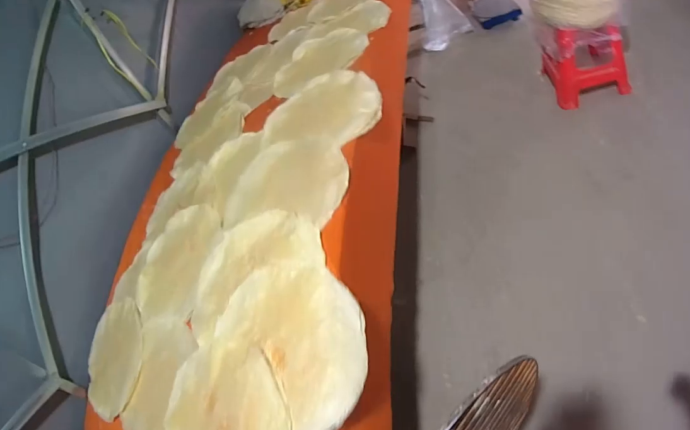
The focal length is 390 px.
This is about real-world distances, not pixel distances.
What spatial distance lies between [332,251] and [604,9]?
134.1cm

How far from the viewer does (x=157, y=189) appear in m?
1.401

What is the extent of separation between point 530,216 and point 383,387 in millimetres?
879

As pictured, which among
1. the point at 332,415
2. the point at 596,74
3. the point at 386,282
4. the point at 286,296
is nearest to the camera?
the point at 332,415

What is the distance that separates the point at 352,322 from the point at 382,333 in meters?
0.184

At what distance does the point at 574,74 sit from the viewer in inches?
55.89

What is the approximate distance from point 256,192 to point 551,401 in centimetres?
101.0

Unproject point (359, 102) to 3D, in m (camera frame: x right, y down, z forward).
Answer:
(0.031, -0.295, 0.999)

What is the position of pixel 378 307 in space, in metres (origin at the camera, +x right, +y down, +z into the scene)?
(0.069, 0.201, 0.833)

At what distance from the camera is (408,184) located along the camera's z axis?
1766 millimetres

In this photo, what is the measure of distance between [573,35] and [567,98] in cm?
33.5

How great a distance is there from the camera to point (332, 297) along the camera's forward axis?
0.695 metres

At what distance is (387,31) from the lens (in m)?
1.221

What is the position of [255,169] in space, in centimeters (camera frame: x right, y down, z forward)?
(-24.7, -12.0, 103.1)

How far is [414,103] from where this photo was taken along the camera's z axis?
209.1cm

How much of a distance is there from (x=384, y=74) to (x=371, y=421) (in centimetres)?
91.4

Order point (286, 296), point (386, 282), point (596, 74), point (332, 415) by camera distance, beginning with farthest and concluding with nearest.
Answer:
point (596, 74) > point (386, 282) > point (286, 296) > point (332, 415)

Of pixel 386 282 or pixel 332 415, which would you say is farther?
pixel 386 282

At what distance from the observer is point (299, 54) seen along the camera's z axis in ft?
4.398

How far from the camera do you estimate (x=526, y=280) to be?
116.3 cm

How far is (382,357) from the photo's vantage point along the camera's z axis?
0.791 m

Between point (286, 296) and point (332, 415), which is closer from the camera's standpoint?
point (332, 415)
